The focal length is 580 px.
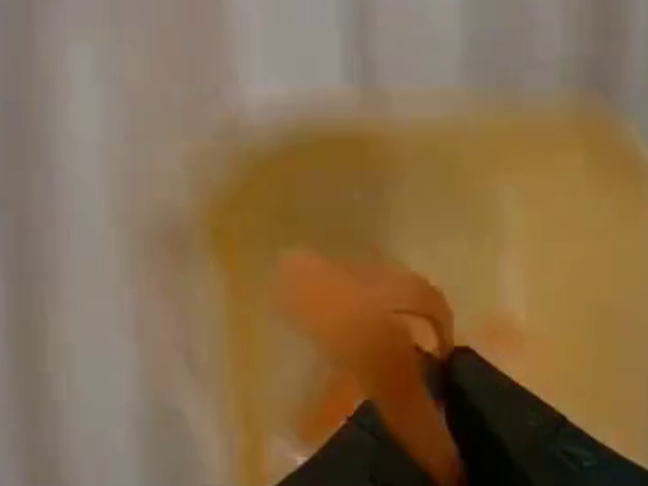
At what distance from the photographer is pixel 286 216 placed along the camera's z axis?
9.16 inches

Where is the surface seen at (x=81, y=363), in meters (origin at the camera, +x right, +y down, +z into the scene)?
(-0.091, 0.046, 0.229)

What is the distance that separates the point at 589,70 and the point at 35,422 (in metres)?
0.266

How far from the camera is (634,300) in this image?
0.258m

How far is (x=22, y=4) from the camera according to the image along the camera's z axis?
0.212 m

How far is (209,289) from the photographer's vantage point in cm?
23.2

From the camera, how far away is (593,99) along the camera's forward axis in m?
0.246

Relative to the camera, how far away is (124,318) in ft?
0.751

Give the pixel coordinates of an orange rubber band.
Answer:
[381,345]

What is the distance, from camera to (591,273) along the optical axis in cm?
25.5

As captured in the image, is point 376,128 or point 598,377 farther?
point 598,377

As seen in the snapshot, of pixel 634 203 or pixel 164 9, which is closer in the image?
pixel 164 9

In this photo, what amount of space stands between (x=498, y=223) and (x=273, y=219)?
0.313ft

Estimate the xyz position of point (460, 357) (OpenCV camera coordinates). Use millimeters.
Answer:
(24, 20, 98)

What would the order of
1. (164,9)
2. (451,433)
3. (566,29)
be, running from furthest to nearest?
1. (566,29)
2. (164,9)
3. (451,433)

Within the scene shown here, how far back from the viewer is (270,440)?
9.56 inches

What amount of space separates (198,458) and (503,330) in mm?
140

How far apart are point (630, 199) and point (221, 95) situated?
0.183 metres
